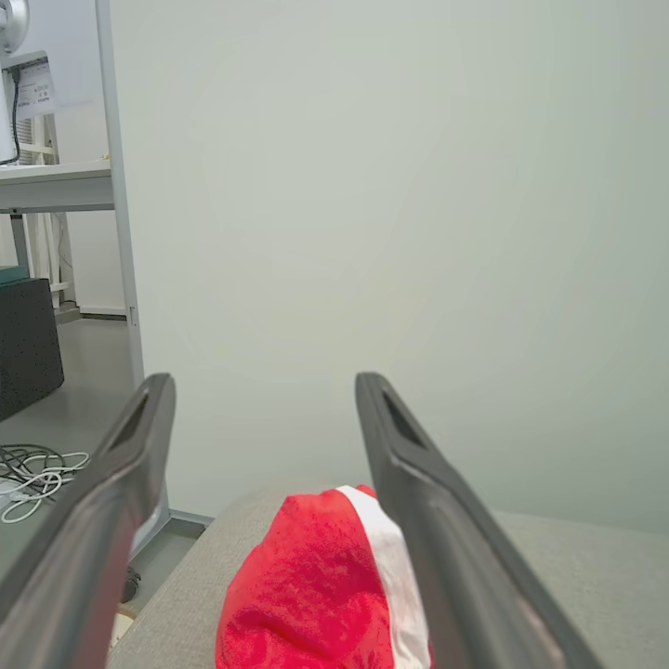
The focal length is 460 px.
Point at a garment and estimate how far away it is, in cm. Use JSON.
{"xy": [323, 611], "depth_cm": 26.3}
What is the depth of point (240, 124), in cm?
67.4
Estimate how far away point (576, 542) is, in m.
0.409
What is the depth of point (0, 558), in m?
0.975
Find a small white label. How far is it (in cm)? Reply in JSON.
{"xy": [38, 103], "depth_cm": 96.9}
